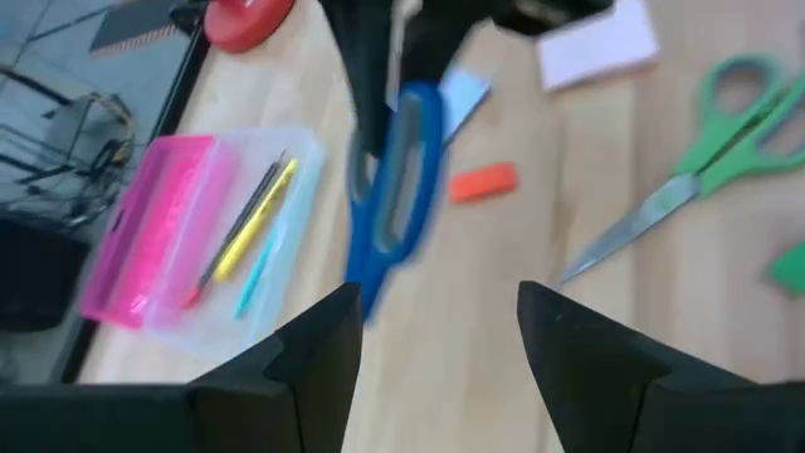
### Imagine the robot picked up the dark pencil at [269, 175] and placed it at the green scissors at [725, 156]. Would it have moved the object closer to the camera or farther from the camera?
closer

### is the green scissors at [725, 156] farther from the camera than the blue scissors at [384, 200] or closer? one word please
farther

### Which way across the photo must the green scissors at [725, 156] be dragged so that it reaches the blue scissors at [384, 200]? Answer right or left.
left

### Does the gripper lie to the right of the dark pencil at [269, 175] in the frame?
Yes

